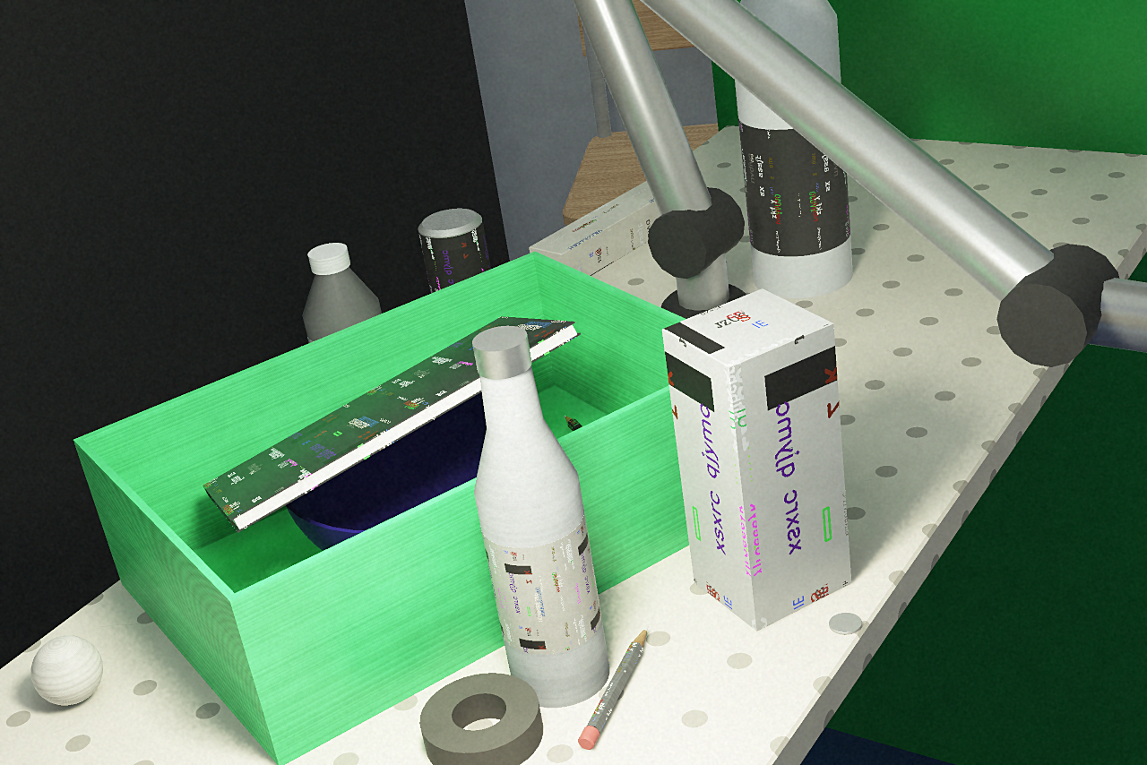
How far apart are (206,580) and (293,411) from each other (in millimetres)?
272

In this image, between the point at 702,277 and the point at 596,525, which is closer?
the point at 596,525

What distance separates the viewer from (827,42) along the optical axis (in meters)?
1.26

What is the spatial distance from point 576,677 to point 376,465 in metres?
0.29

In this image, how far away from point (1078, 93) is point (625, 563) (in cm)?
80.3

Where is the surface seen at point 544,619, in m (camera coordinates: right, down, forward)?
(-0.017, 0.135, 0.893)

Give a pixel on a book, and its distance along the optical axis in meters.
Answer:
[366,425], 0.993 meters

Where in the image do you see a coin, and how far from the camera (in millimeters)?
[845,623], 952 millimeters

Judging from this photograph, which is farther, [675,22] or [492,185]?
[492,185]

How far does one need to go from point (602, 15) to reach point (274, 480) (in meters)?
0.47

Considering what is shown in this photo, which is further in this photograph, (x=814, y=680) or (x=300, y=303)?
(x=300, y=303)

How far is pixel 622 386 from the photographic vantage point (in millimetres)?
1183

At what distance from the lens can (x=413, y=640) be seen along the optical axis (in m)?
0.94

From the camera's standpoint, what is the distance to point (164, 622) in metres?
1.03

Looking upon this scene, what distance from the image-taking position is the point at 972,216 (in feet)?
3.21

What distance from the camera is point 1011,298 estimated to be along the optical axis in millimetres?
944

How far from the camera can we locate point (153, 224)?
5.118 ft

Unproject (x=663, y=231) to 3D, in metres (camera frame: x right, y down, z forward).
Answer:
(0.072, -0.121, 1.256)

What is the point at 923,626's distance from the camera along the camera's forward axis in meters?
1.97
